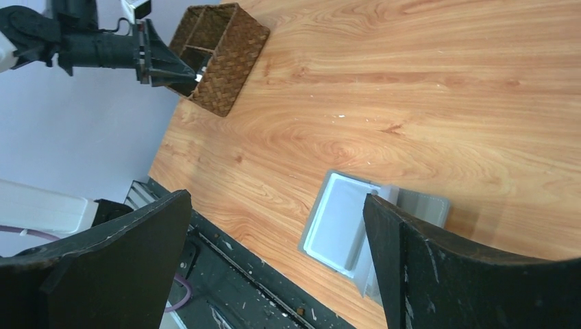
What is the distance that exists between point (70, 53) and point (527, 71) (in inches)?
23.65

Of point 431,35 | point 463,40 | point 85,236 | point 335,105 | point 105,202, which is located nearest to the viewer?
point 85,236

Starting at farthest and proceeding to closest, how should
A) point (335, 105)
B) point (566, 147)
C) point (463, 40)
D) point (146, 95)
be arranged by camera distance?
point (146, 95), point (335, 105), point (463, 40), point (566, 147)

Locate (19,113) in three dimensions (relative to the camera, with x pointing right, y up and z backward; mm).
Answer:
(-552, 102, -599)

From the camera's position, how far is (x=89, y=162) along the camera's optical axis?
27.56 inches

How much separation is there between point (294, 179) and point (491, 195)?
22.2 cm

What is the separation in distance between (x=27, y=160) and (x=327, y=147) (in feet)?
2.16

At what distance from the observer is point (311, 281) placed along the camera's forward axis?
0.33 metres

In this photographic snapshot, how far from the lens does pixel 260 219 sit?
41.7 cm

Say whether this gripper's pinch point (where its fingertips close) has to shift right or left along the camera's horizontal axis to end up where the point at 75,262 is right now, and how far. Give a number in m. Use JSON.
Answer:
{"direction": "left", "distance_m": 0.045}

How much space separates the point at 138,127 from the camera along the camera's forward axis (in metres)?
0.75

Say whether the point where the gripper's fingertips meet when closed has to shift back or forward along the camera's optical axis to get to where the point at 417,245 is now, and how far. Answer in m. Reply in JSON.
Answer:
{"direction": "back", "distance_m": 0.063}

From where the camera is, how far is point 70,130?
0.66 m

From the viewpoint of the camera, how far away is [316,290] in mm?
323

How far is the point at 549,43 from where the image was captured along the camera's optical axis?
0.815 ft

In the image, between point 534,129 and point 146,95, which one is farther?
point 146,95

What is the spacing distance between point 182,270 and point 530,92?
0.51 meters

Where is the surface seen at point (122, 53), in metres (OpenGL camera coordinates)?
(-0.280, 0.185, -0.495)

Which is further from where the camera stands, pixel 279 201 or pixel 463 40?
pixel 279 201

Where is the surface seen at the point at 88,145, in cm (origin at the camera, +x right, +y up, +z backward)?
(-47.2, 4.1, -69.2)

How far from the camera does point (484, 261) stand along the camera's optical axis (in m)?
0.06

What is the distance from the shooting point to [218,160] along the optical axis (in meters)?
0.54

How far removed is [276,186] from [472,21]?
0.30m

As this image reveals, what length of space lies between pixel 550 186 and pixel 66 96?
2.696ft

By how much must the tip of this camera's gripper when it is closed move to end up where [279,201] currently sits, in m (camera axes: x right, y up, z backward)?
(-0.005, -0.035, -0.253)

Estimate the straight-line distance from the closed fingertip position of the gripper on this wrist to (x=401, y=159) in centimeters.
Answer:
20.0

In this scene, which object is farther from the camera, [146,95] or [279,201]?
[146,95]
